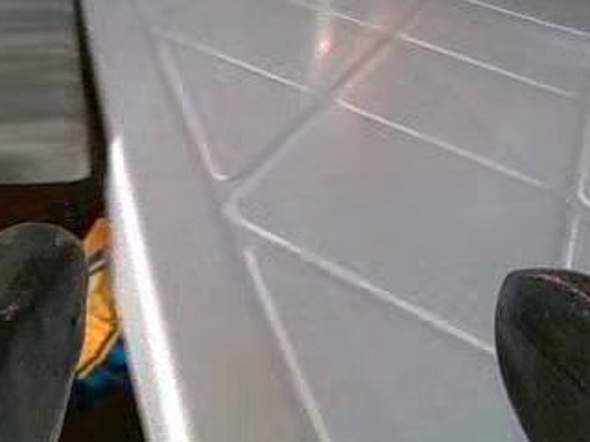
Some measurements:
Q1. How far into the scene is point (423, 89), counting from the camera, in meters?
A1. 0.358 meters

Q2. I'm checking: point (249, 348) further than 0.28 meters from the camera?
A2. No

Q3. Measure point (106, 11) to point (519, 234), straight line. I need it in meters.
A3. 0.239 meters

